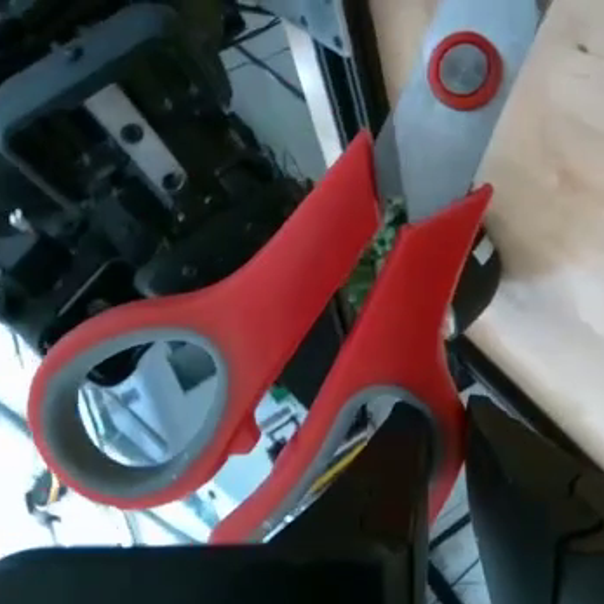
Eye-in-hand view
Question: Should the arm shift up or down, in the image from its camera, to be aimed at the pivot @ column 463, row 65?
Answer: Up

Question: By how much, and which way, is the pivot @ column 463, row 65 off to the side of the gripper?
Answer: 0.2 inches to the right

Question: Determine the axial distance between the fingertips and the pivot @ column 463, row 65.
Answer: 0.8 inches

